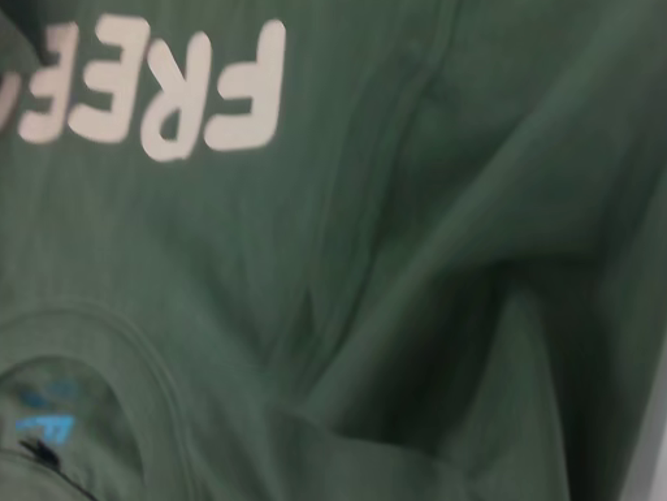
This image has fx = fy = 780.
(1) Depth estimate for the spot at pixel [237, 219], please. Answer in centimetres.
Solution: ~29.6 centimetres
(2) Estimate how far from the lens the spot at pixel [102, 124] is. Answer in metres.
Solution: ~0.341 metres
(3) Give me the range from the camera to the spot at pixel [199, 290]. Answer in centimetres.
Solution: ~29.8 centimetres
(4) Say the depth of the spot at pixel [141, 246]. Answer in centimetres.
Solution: ~31.7 centimetres
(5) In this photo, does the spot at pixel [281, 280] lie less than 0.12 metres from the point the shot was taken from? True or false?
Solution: False
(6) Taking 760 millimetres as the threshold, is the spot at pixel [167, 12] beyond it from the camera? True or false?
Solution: False
